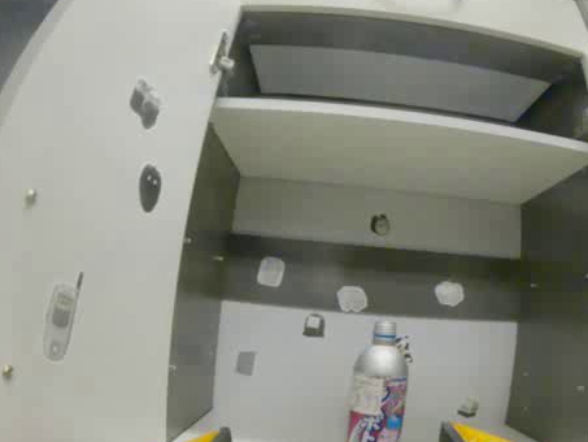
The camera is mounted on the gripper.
the surface at (55,225) distance from the surface at (397,310) ... 51.9 cm
the surface at (120,138) compared to the surface at (55,225), nearer ... The surface at (55,225)
dist the silver bottle at (377,397) to the surface at (14,161) ... 38.2 cm
depth reading for the surface at (499,272) ... 60.7 cm
